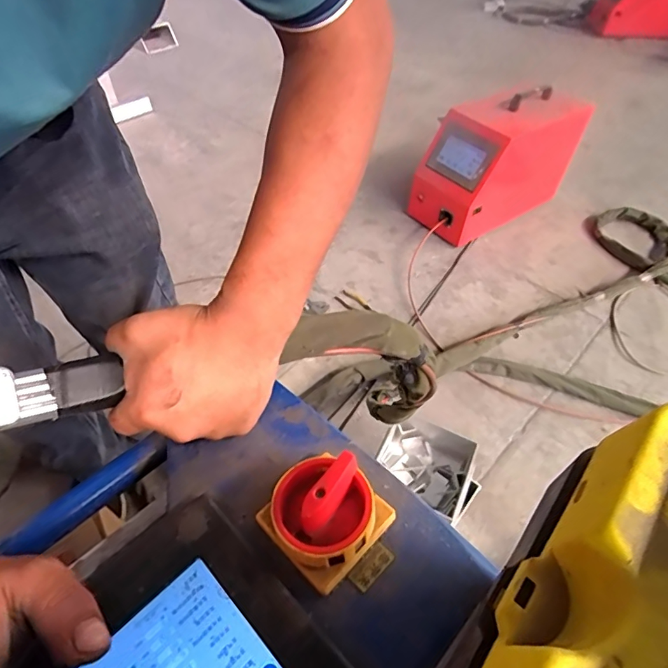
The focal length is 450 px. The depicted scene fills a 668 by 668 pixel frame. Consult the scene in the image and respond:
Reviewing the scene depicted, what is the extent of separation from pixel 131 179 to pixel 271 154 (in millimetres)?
295

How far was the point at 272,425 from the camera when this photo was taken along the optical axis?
0.347 m

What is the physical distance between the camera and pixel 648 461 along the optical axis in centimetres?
12.1

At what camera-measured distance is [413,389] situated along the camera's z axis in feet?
1.824

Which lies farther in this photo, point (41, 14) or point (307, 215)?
point (307, 215)

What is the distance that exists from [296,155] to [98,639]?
0.290m

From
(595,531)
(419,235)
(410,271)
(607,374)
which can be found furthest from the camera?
(419,235)

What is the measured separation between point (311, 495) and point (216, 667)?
98 millimetres

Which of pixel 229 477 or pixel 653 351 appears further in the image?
pixel 653 351

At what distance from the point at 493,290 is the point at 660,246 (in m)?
0.646

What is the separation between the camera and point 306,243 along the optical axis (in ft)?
1.015

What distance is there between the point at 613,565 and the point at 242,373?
0.238 meters

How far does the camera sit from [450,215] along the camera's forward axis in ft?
4.852

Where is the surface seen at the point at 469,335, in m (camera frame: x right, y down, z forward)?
(0.388, 0.005, 1.278)

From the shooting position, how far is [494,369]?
3.936ft

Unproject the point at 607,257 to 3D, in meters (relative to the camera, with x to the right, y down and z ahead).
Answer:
(0.955, -0.266, 1.563)

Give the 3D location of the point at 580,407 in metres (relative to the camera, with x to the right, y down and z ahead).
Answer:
(0.626, 0.187, 1.136)

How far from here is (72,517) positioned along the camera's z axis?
32.6cm

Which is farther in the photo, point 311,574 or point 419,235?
point 419,235

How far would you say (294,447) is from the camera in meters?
0.328

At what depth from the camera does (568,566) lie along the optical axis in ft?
0.407

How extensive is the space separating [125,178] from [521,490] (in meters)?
0.981

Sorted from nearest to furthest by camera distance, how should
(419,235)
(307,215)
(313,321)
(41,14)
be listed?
(41,14), (307,215), (313,321), (419,235)
